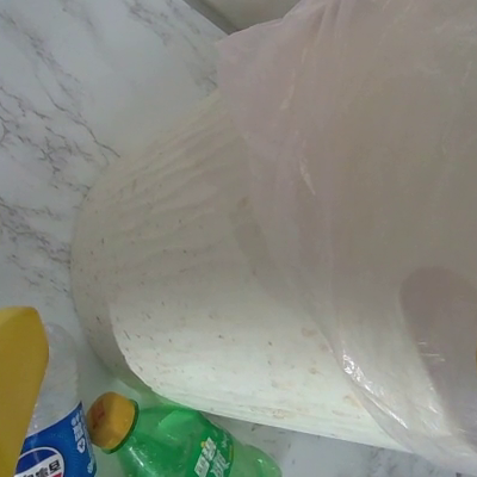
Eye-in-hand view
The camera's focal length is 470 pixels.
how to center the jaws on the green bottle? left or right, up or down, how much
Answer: Left: 6.2 centimeters, down: 21.2 centimeters
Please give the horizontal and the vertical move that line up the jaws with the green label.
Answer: Left: 3.0 centimeters, down: 22.8 centimeters
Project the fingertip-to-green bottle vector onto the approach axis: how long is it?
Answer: 10.9 centimeters
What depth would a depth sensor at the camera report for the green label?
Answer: 30.3 centimeters
